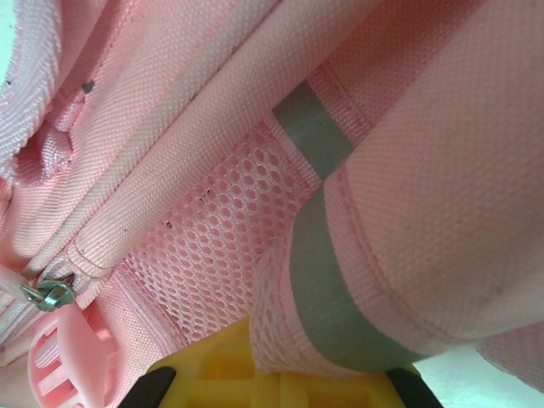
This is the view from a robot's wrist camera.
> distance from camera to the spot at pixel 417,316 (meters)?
around 0.050 metres
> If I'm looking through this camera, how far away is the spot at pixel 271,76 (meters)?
around 0.062 metres
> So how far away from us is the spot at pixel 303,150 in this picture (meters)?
around 0.080 metres
